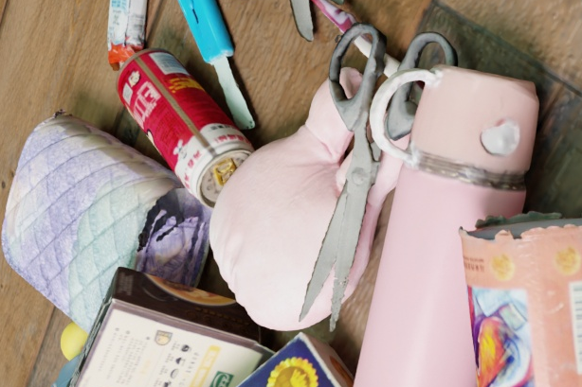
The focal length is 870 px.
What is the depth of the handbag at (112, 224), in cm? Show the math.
Endpoints: (24, 142), (197, 284)
Real span ≈ 17.6 cm
Apparent span = √((197 - 24)² + (284 - 142)²) = 224 px
Depth = focal length × real span / apparent span = 870 × 17.6 / 224 = 68.4 cm
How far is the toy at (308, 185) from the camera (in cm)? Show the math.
Endpoints: (389, 155), (239, 304)
Real span ≈ 12.9 cm
Apparent span = √((389 - 239)² + (304 - 155)²) = 211 px
Depth = focal length × real span / apparent span = 870 × 12.9 / 211 = 53.2 cm
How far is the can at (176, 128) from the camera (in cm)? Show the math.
Endpoints: (127, 58), (230, 177)
Real span ≈ 11.2 cm
Apparent span = √((230 - 127)² + (177 - 58)²) = 157 px
Depth = focal length × real span / apparent span = 870 × 11.2 / 157 = 62.1 cm
